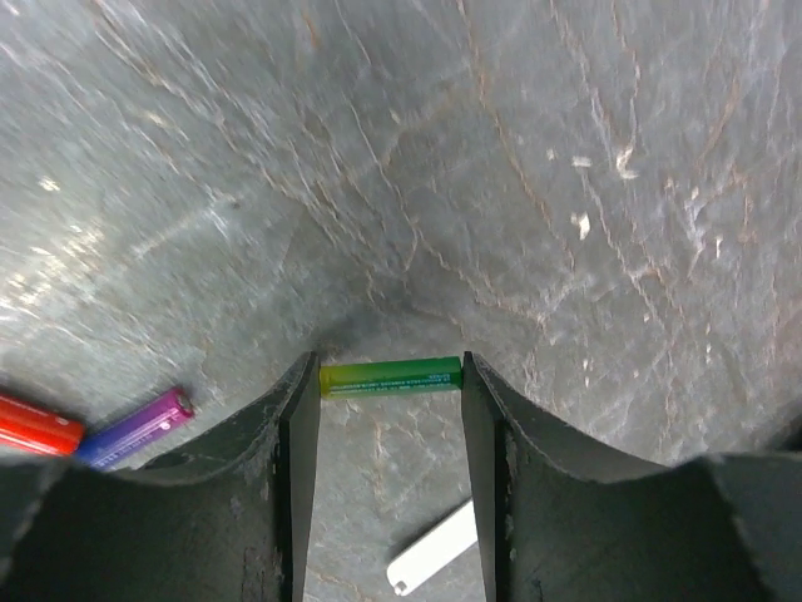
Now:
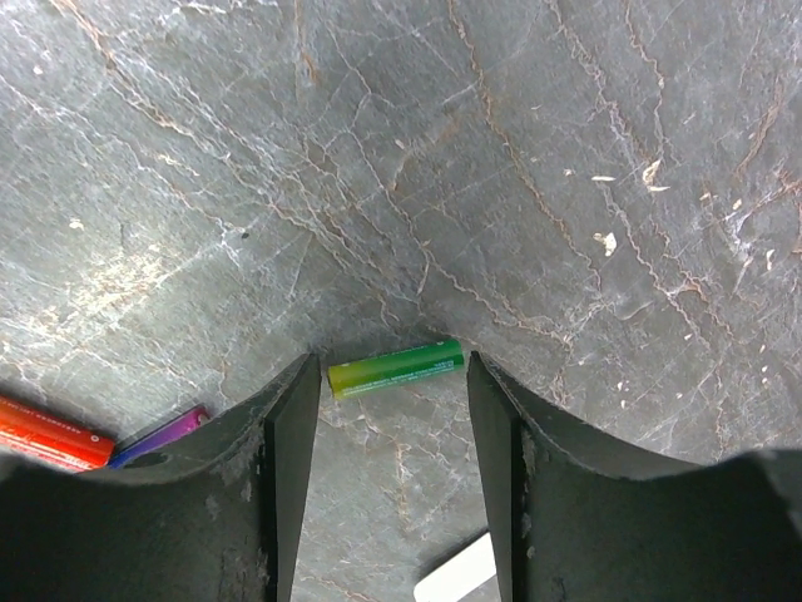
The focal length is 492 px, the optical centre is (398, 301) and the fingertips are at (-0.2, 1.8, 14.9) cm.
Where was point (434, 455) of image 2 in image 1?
[411, 435]
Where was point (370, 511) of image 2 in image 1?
[346, 492]
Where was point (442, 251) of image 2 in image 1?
[431, 228]
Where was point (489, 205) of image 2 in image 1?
[477, 184]
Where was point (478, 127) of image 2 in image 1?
[471, 105]
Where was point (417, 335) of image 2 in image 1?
[402, 313]
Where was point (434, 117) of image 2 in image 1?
[430, 92]
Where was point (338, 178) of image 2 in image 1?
[334, 150]
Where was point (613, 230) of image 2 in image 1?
[588, 214]
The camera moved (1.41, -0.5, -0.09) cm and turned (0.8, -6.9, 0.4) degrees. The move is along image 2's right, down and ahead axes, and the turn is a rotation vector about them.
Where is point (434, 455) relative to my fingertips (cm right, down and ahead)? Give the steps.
In image 1: (411, 435)
Lens distortion: small
Corrected for the turn = (411, 435) rotated by (-0.8, 6.9, -0.4) degrees = (472, 444)
Parallax in x = 472 - 434 = 38 px
Pixels from centre = 472 - 398 = 74 px
Depth = (focal length · move right - pixels from centre · move ahead) / parallax = (492 · 1.41 - 74 · (-0.09)) / 38 = (693.72 - (-6.66)) / 38 = 700.38 / 38 = 18.4 cm
Right of the camera = (x - centre x) · depth / focal length = (434 - 398) · 18.4 / 492 = 1.3 cm
Down from the camera = (y - centre y) · depth / focal length = (455 - 301) · 18.4 / 492 = 5.8 cm
Offset = (right, down, depth) - fingertips = (1.3, 5.8, 18.4) - (-0.2, 1.8, 14.9) = (1.5, 4.0, 3.5) cm
If I closed now, would that point be between the fingertips? no
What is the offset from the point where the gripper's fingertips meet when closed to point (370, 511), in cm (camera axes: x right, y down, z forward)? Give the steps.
In image 1: (346, 492)
Lens distortion: small
Corrected for the turn = (346, 492) rotated by (-0.8, 6.9, -0.4) degrees = (407, 499)
Parallax in x = 407 - 370 = 37 px
Pixels from centre = 407 - 398 = 9 px
Depth = (focal length · move right - pixels from centre · move ahead) / parallax = (492 · 1.41 - 9 · (-0.09)) / 37 = (693.72 - (-0.81)) / 37 = 694.53 / 37 = 18.8 cm
Right of the camera = (x - centre x) · depth / focal length = (370 - 398) · 18.8 / 492 = -1.1 cm
Down from the camera = (y - centre y) · depth / focal length = (511 - 301) · 18.8 / 492 = 8.0 cm
Offset = (right, down, depth) - fingertips = (-1.1, 8.0, 18.8) - (-0.2, 1.8, 14.9) = (-0.9, 6.2, 3.9) cm
If I closed now, would that point be between the fingertips? no
